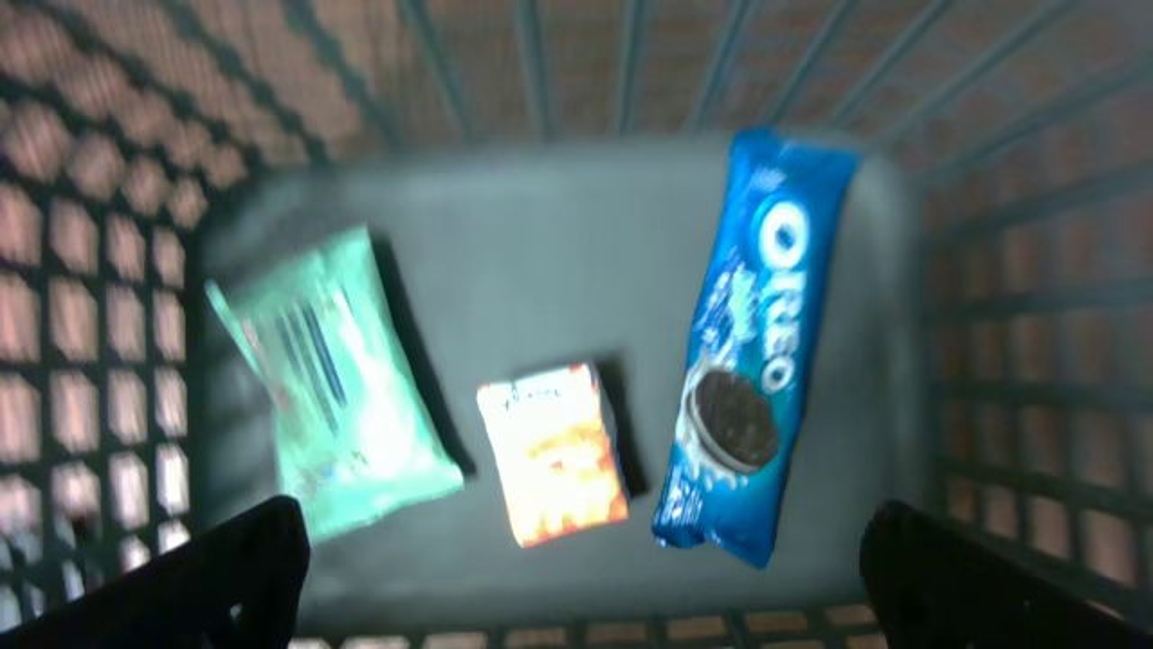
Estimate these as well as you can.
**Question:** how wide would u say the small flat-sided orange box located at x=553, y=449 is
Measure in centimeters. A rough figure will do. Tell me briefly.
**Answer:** Just about 5 centimeters.

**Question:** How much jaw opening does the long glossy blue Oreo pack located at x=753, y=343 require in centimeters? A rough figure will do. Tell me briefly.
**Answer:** Around 6 centimeters, I'd say.

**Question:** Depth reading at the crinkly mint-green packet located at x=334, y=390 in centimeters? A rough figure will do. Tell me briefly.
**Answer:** The crinkly mint-green packet located at x=334, y=390 sits about 27 centimeters away.

